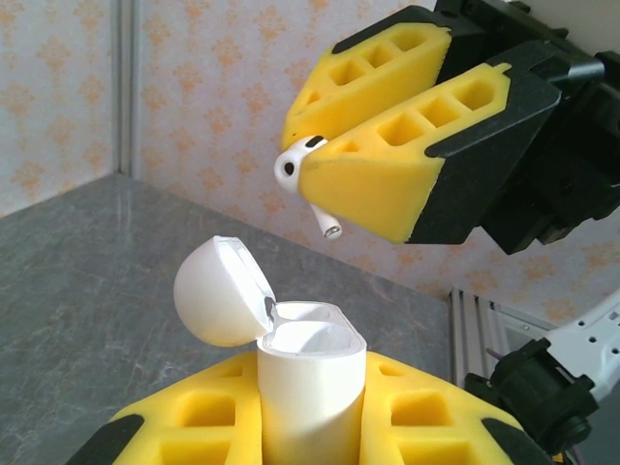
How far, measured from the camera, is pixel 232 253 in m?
0.07

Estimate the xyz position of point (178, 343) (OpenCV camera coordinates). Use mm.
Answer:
(-155, 134, 464)

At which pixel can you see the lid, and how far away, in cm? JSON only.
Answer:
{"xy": [218, 291], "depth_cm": 6.4}

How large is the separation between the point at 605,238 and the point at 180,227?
2.301 feet

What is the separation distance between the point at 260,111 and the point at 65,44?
0.33m

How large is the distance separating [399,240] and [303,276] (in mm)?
524

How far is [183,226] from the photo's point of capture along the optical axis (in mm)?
677

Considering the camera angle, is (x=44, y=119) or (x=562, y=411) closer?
(x=562, y=411)

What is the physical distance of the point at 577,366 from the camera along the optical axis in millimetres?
351

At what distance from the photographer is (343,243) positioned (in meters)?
0.75

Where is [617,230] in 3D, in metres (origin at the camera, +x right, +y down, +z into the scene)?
(0.487, -0.005, 0.589)

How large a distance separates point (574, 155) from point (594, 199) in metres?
0.01

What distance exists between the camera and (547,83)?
0.331 feet

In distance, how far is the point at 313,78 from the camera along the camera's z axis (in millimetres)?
126

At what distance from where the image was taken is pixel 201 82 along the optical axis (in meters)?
0.70

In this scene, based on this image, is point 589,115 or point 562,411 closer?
point 589,115

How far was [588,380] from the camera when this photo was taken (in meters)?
0.34

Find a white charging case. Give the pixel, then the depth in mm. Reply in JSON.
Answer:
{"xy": [310, 387], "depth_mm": 63}

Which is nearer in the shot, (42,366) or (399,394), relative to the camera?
(399,394)
